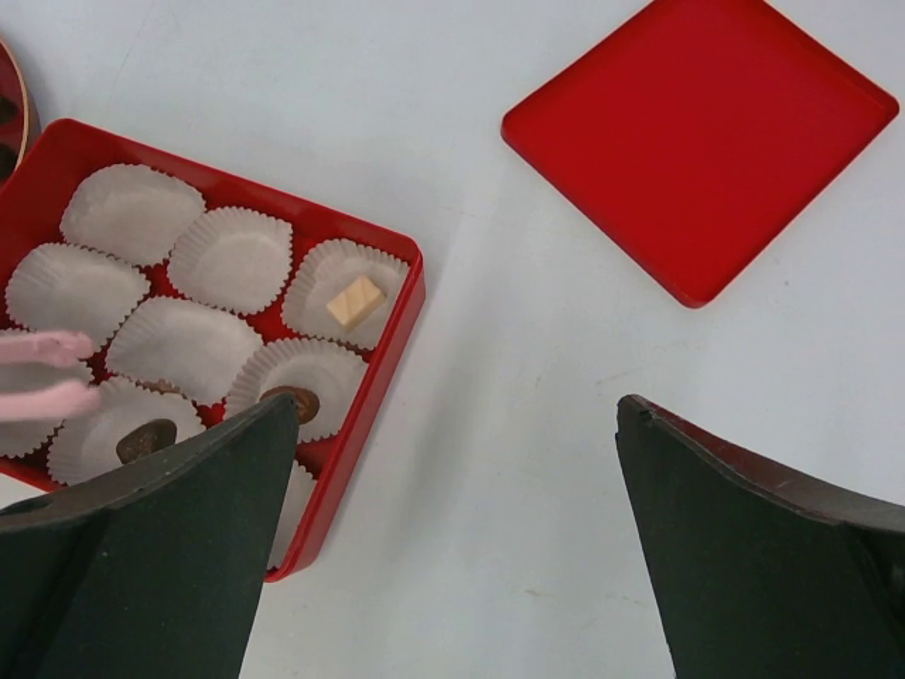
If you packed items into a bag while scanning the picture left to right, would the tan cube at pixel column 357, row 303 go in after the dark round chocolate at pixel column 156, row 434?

yes

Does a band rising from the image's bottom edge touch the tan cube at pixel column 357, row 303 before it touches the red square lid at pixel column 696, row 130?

yes

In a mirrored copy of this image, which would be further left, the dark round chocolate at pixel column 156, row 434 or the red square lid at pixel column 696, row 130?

the red square lid

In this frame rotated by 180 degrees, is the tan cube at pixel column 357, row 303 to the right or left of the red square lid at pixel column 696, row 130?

right

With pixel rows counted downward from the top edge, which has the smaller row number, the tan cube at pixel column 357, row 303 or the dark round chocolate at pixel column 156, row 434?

the tan cube

